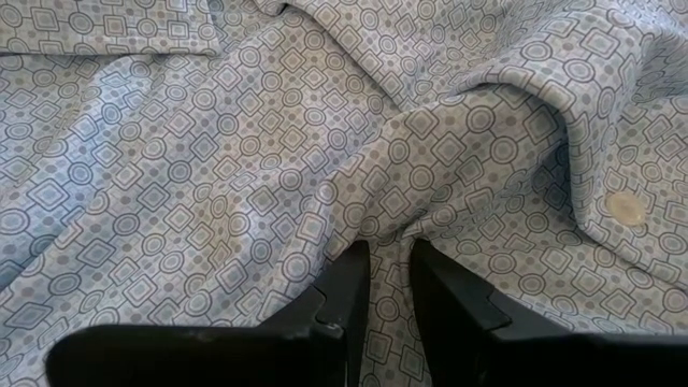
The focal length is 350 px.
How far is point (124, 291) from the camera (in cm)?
11.0
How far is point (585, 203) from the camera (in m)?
0.104
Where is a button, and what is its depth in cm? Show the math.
Pixel: (625, 204)
Endpoints: (622, 191), (629, 226)
Span in the image = sqrt((629 - 622)^2 + (226 - 191)^2) = 36 px
Physical span ≈ 1.2 cm
Distance = focal length * physical span / span in the image = 350 * 1.2 / 36 = 11.7 cm
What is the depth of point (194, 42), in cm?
14.4
